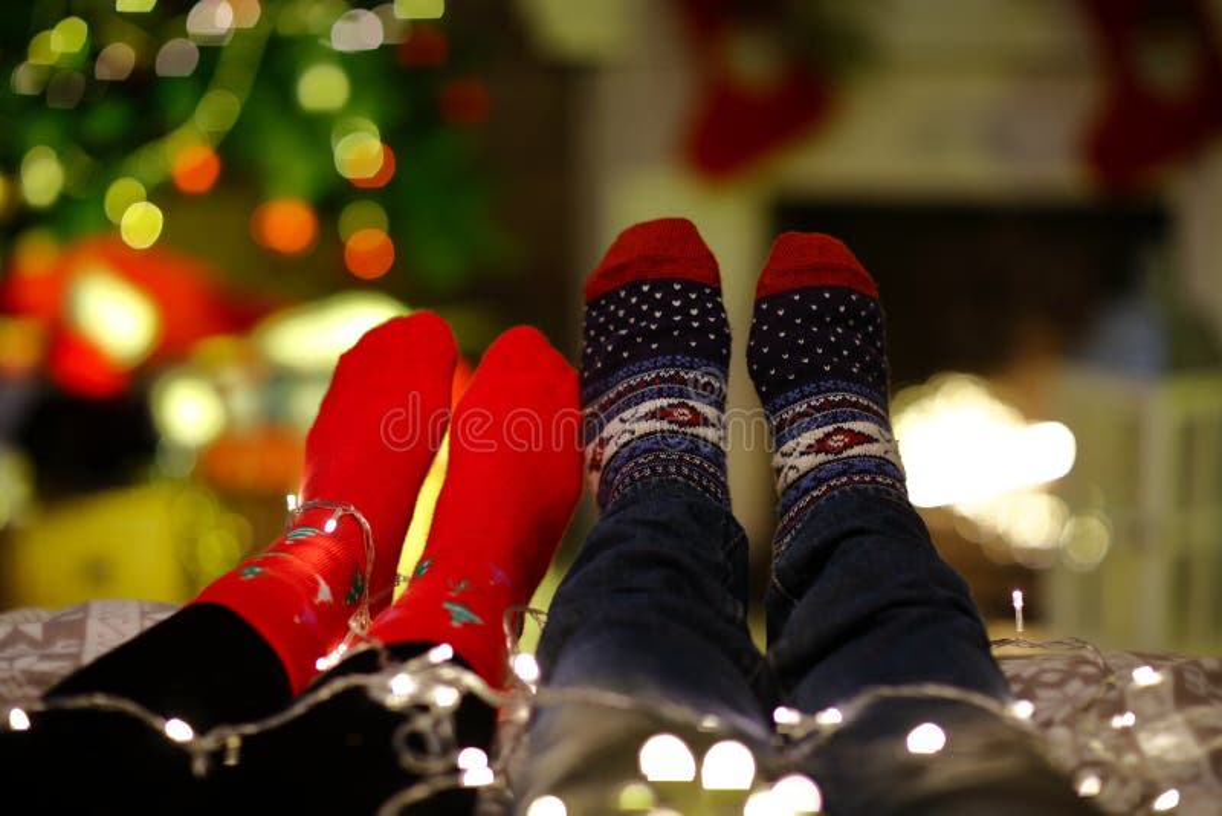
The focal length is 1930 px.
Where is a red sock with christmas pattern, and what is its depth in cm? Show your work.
Position in the image: (344, 480)
Edge pixels: (280, 657), (433, 315)
Apparent size = √((433 − 280)² + (657 − 315)²) = 375 px
Actual size ≈ 26.5 cm
Distance = focal length × actual size ÷ apparent size = 1930 × 26.5 ÷ 375 = 136.4 cm
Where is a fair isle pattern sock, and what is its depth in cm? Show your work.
Position in the image: (821, 376)
Edge pixels: (784, 547), (808, 236)
Apparent size = √((808 − 784)² + (547 − 236)²) = 312 px
Actual size ≈ 22.5 cm
Distance = focal length × actual size ÷ apparent size = 1930 × 22.5 ÷ 312 = 139.2 cm
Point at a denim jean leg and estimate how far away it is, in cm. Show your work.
Position in the image: (646, 633)
Edge pixels: (579, 786), (707, 498)
Apparent size = √((707 − 579)² + (786 − 498)²) = 315 px
Actual size ≈ 17.8 cm
Distance = focal length × actual size ÷ apparent size = 1930 × 17.8 ÷ 315 = 109.1 cm
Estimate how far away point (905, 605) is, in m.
1.093
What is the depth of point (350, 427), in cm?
142.6
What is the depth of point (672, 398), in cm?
137.2
